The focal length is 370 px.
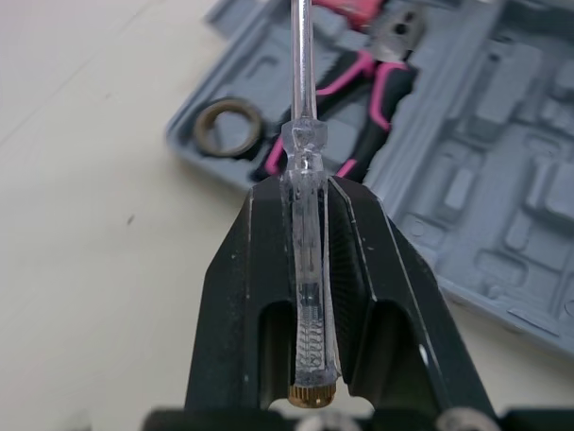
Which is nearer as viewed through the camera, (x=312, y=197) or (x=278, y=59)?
(x=312, y=197)

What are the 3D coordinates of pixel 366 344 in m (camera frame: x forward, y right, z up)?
(0.063, 0.014, -0.022)

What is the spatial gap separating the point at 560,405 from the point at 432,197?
10.5 centimetres

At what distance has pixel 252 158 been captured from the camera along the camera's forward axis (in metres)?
0.223

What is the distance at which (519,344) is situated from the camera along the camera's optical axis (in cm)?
16.4

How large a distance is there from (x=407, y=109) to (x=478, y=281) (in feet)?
0.357

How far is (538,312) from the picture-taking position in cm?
16.5

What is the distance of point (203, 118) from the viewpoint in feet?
0.758

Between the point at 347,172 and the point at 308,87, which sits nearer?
the point at 308,87

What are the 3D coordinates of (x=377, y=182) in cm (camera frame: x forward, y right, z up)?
(20.5, 5.0, 1.8)

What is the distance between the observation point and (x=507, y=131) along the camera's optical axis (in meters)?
0.211

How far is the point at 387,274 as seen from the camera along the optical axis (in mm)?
61

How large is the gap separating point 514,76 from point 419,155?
0.288ft

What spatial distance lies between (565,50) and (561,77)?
0.019m

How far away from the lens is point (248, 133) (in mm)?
231

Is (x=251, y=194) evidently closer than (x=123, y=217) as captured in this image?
Yes

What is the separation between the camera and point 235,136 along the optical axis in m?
0.231
